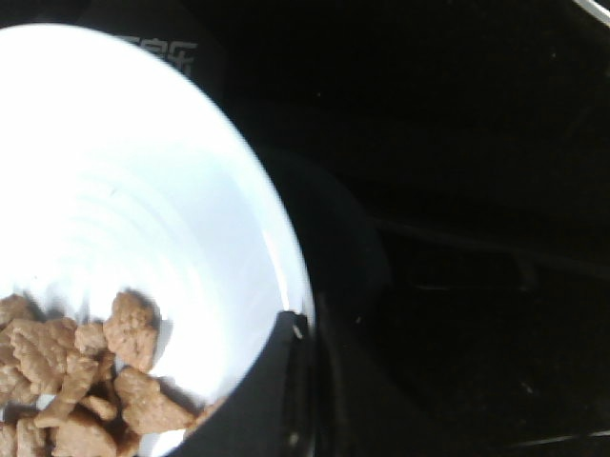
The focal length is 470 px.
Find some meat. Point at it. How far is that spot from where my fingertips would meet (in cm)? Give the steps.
Where the fingertips would meet: pixel (314, 346), depth ~ 11.7 cm
Meat: pixel (149, 411), depth ~ 13.2 cm
Ahead = object depth - fingertip depth = 13.2 - 11.7 = 1.5 cm
Right of the fingertips ~ -4.6 cm
Down from the fingertips ~ 2.2 cm
Total distance = sqrt(ahead**2 + right**2 + down**2) = sqrt(1.5**2 + (-4.6)**2 + 2.2**2) = 5.3 cm
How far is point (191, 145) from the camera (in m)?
0.129
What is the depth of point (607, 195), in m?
0.145
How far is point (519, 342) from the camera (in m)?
0.148
